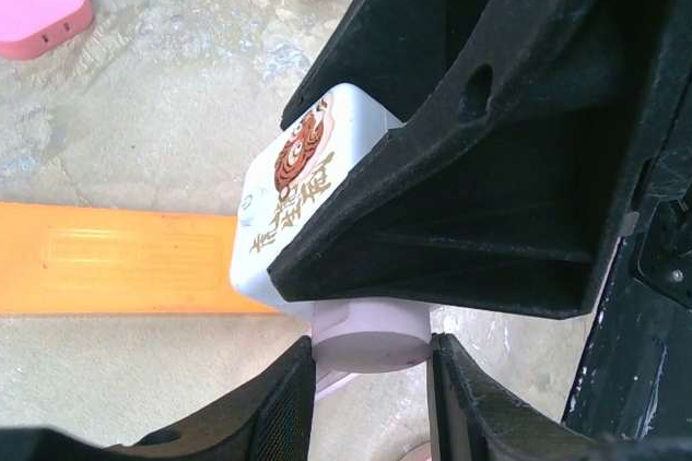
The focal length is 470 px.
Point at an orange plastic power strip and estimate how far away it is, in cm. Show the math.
Pixel: (28, 259)
Opposite edges: (104, 210), (104, 312)
Size in pixels = 312 − 210 = 102 px
Actual size ≈ 4.8 cm
Distance = focal length × actual size / size in pixels = 470 × 4.8 / 102 = 22.1 cm
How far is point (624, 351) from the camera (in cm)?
35.0
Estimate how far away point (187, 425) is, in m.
0.082
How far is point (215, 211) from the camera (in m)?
0.270
